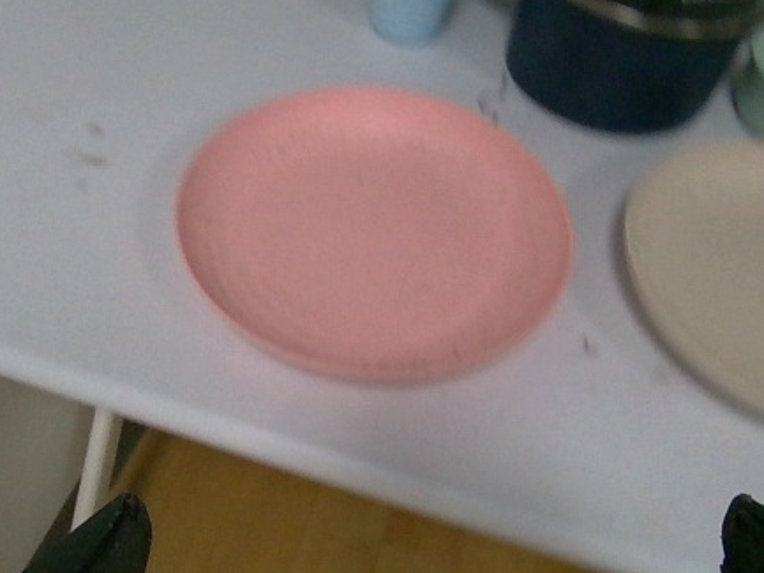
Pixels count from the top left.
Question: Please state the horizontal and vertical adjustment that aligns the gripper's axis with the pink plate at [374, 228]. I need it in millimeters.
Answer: right 3, down 81

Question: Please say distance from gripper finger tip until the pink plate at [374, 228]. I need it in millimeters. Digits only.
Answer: 345

